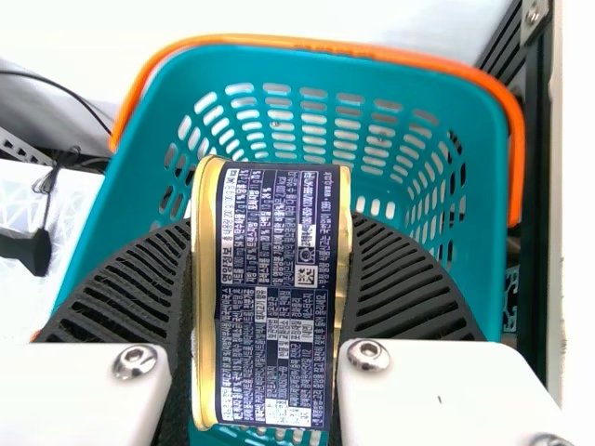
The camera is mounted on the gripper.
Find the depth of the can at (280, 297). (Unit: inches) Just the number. 4.3
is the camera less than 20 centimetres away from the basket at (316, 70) No.
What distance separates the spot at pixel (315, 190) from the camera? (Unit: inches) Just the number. 4.3
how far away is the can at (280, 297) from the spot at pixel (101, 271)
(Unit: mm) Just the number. 50
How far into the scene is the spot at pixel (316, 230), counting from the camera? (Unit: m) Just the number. 0.109
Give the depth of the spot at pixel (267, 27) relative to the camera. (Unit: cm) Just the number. 40.8
